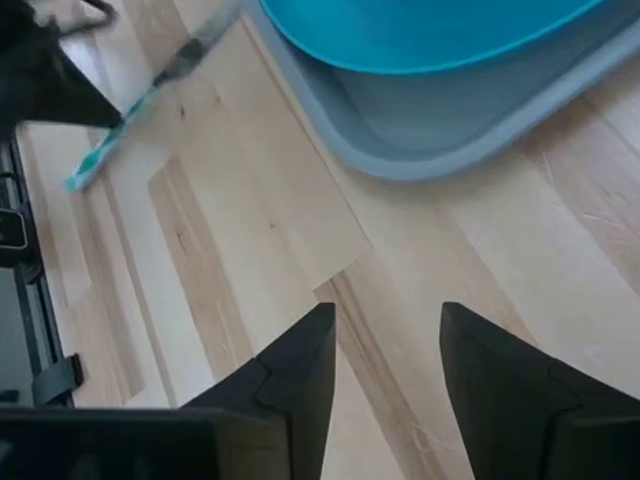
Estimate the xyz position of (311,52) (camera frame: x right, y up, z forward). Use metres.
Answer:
(-0.004, 0.101, 0.239)

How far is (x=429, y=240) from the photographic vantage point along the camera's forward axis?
0.225 meters

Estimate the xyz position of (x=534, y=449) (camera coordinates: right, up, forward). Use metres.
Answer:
(0.031, -0.030, 0.062)

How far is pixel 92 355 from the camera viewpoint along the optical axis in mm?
356

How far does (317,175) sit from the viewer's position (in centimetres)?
26.7

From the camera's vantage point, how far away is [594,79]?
17.7 centimetres

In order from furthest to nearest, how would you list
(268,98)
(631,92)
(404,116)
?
(268,98) > (404,116) > (631,92)

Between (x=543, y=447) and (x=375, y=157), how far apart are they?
7.04 inches

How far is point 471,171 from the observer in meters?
0.219

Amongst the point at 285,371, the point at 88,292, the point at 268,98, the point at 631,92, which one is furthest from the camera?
the point at 88,292

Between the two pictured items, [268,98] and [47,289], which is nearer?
[268,98]

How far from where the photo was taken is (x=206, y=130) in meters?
0.324

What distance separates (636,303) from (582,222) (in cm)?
4.0

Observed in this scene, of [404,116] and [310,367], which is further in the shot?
[404,116]

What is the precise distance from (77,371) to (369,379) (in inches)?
10.00

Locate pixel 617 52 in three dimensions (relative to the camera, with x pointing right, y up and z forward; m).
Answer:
(0.122, 0.077, 0.173)

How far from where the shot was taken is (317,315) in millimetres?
97

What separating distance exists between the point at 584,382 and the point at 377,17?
0.786ft

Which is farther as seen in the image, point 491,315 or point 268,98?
point 268,98

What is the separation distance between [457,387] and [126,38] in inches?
16.60

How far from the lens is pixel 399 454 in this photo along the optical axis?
0.216 metres

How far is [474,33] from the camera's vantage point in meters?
0.220

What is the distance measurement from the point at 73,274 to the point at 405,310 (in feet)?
0.984
